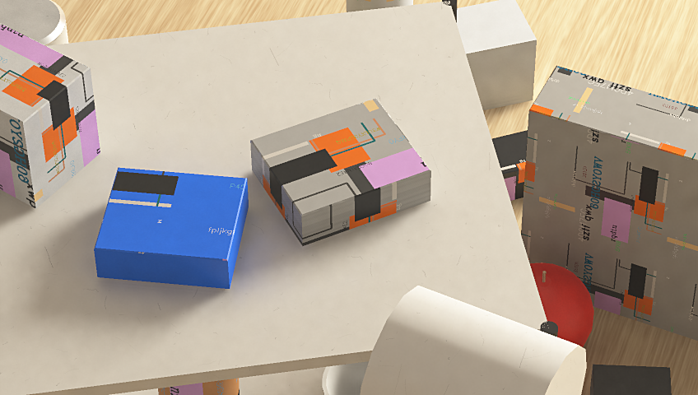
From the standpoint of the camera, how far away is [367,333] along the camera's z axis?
1.33 meters

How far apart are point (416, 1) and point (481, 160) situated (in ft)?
2.08

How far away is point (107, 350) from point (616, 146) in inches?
19.28

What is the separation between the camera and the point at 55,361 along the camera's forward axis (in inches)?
51.88

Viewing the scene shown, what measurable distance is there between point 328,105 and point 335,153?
0.08 meters

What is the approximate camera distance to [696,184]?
1.64m

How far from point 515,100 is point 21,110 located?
0.68 meters

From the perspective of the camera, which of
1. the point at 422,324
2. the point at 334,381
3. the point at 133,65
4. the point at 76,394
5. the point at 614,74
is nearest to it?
the point at 422,324

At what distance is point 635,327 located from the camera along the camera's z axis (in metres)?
1.76

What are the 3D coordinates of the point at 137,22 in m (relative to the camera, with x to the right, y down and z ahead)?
(-0.192, -0.159, 2.033)

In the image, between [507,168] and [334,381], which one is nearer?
[334,381]

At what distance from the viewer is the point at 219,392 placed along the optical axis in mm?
1623

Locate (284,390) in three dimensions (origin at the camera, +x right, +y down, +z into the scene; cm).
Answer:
(-4.9, 14.8, 170.7)

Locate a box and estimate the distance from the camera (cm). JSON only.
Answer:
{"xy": [340, 171], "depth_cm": 139.1}

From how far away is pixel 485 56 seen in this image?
190.0 cm

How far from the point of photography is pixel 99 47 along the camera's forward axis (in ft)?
4.99

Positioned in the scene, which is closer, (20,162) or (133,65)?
(20,162)

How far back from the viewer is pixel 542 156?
66.62 inches
